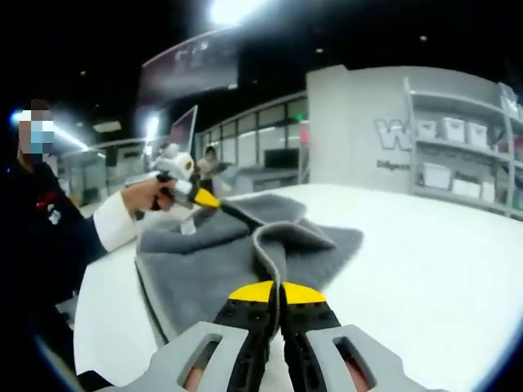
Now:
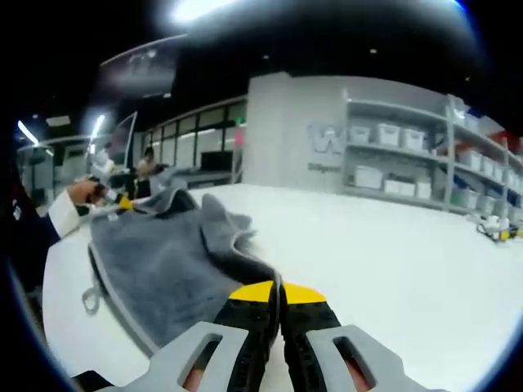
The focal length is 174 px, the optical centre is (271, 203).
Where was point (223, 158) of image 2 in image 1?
[288, 156]
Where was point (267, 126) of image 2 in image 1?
[332, 121]
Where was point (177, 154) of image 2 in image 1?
[239, 153]
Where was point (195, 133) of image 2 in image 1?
[256, 131]
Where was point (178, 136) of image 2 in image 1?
[238, 135]
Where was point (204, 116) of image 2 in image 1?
[264, 114]
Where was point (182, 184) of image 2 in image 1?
[247, 183]
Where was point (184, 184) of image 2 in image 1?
[249, 182]
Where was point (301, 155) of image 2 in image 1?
[369, 152]
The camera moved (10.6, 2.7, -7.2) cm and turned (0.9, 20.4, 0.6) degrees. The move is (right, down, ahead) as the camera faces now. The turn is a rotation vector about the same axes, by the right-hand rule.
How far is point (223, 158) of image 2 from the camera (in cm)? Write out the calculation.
Match in image 1: (288, 156)
Lens distortion: small
Corrected for the turn = (288, 156) rotated by (-0.9, -20.4, -0.6) degrees = (225, 158)
Parallax in x = 225 - 223 = 2 px, too small to triangulate
Depth ≈ 313.5 cm
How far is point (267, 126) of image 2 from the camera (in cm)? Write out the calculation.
Match in image 1: (332, 121)
Lens distortion: too large to triangulate
Depth ≈ 266.1 cm
